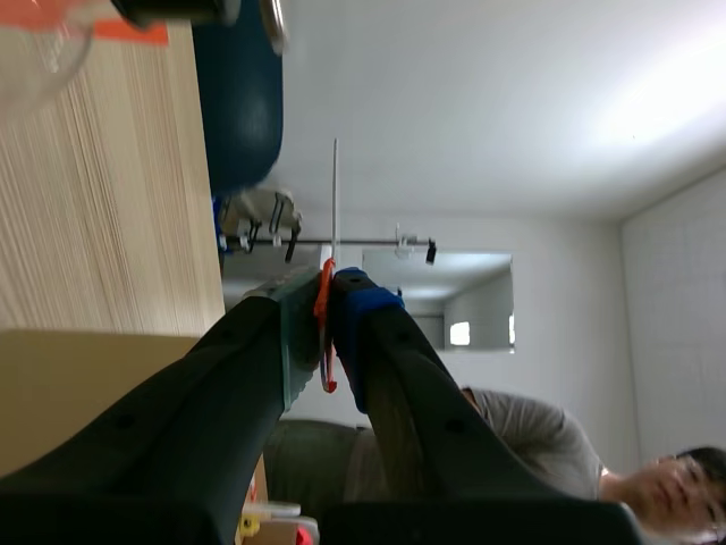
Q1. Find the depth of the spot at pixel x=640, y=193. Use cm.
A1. roughly 215.4 centimetres

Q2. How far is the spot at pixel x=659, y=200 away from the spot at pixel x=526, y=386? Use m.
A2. roughly 1.183 metres

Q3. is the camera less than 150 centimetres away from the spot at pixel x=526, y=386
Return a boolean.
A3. false

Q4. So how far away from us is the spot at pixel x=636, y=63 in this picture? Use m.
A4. roughly 1.276 metres

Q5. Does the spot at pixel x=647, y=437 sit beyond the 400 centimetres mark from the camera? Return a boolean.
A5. false

